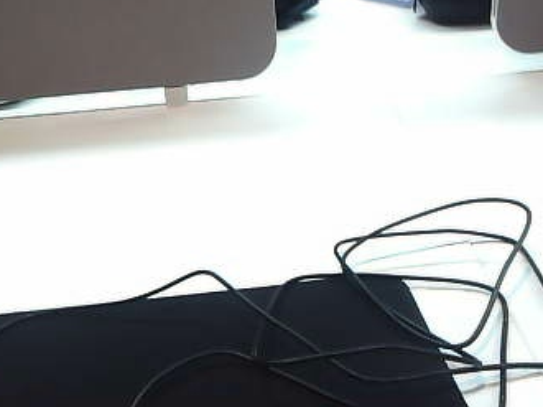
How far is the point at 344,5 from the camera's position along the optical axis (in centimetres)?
105.2

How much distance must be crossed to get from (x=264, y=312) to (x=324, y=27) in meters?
0.626

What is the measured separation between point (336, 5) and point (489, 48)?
0.295m

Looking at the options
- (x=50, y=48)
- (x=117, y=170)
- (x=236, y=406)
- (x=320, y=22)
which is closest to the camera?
(x=236, y=406)

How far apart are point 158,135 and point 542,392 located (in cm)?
40.8

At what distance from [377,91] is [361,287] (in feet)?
1.125

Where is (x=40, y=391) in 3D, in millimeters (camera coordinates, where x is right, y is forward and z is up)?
(-113, 361, -92)

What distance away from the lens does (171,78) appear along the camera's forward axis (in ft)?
2.355

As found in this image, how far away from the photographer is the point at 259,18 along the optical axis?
2.278 ft

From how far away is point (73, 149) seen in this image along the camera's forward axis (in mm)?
649

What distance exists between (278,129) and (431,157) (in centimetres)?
13.8

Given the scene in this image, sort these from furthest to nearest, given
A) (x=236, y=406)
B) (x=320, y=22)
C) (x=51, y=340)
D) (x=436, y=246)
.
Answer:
(x=320, y=22), (x=436, y=246), (x=51, y=340), (x=236, y=406)

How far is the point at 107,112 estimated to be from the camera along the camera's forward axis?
2.385 ft

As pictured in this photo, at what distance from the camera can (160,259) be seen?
0.474m

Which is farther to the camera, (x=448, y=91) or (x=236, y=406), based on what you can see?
(x=448, y=91)

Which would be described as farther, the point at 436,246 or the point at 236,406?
the point at 436,246

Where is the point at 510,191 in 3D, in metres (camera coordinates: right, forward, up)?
(0.162, 0.530, 0.008)

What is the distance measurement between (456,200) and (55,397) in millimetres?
298

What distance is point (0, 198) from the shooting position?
567 millimetres

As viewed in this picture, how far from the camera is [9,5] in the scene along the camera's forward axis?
66.7 centimetres

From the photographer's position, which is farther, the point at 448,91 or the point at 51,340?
the point at 448,91

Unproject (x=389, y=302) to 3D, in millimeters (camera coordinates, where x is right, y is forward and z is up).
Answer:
(63, 416, -53)

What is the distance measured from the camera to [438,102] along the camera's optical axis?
2.260ft
